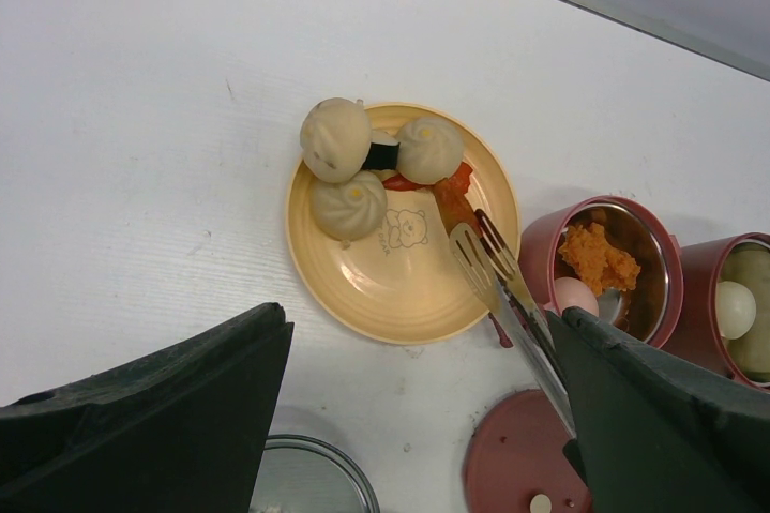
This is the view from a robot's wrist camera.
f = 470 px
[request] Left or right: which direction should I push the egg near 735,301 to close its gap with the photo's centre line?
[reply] left
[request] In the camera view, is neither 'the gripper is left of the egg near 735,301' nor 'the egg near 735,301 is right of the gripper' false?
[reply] yes
